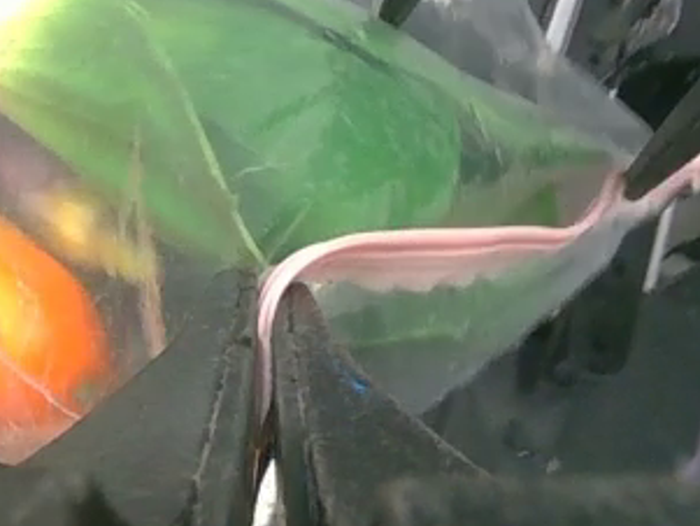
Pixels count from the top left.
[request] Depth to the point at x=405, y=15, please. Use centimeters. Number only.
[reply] 25.2
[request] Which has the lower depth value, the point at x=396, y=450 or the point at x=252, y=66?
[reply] point at x=396, y=450
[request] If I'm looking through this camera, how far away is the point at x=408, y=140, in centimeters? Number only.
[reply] 21.4
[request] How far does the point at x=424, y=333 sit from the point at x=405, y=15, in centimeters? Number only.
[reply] 9.8
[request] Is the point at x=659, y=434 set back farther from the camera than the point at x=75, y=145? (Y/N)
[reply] Y
